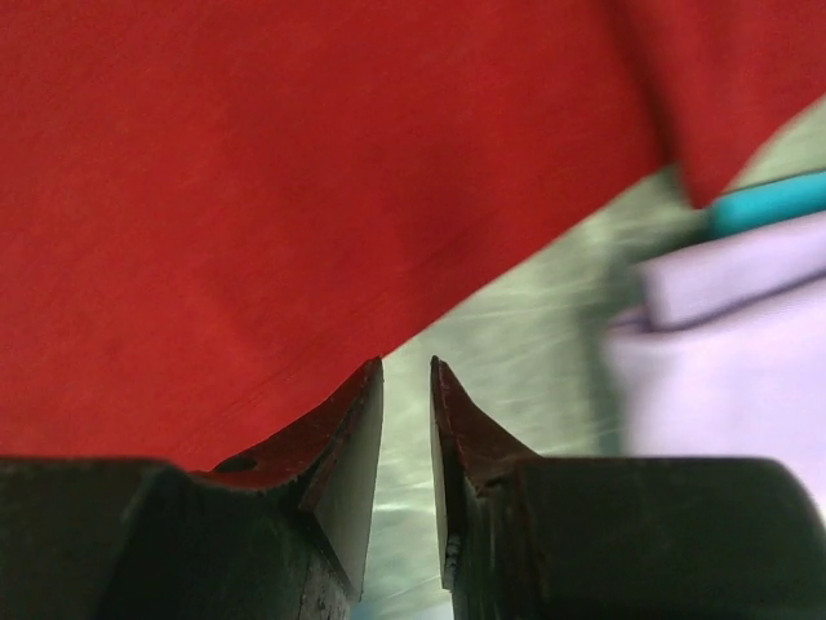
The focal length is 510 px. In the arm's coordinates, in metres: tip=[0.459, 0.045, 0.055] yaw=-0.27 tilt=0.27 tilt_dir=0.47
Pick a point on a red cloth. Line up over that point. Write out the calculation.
Red cloth: pixel (253, 190)
Going straight down, the gripper lands at: (386, 289)
Error right in the picture ~ -0.036 m
Error up in the picture ~ 0.042 m
Picture right, in the arm's axes = (cos(yaw), sin(yaw)) = (cos(-0.27), sin(-0.27)) = (0.964, -0.267)
Picture up, in the arm's axes = (-sin(yaw), cos(yaw)) = (0.267, 0.964)
Move = error right * picture right + error up * picture up = -0.036 * (0.964, -0.267) + 0.042 * (0.267, 0.964) = (-0.023, 0.050) m
Target = tip + move = (0.459, 0.045) + (-0.023, 0.050) = (0.436, 0.095) m
Distance to move = sqrt((-0.023)**2 + 0.050**2) = 0.055 m
Already lined up (within 0.02 m)? 0.055 >= 0.02, so no
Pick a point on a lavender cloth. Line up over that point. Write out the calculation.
Lavender cloth: pixel (718, 364)
Going straight down, the gripper lands at: (386, 289)
Error right in the picture ~ 0.095 m
Error up in the picture ~ -0.004 m
Picture right, in the arm's axes = (cos(yaw), sin(yaw)) = (cos(-0.27), sin(-0.27)) = (0.964, -0.267)
Picture up, in the arm's axes = (-sin(yaw), cos(yaw)) = (0.267, 0.964)
Move = error right * picture right + error up * picture up = 0.095 * (0.964, -0.267) + (-0.004) * (0.267, 0.964) = (0.091, -0.029) m
Target = tip + move = (0.459, 0.045) + (0.091, -0.029) = (0.550, 0.016) m
Distance to move = sqrt(0.091**2 + (-0.029)**2) = 0.096 m
Already lined up (within 0.02 m)? 0.096 >= 0.02, so no
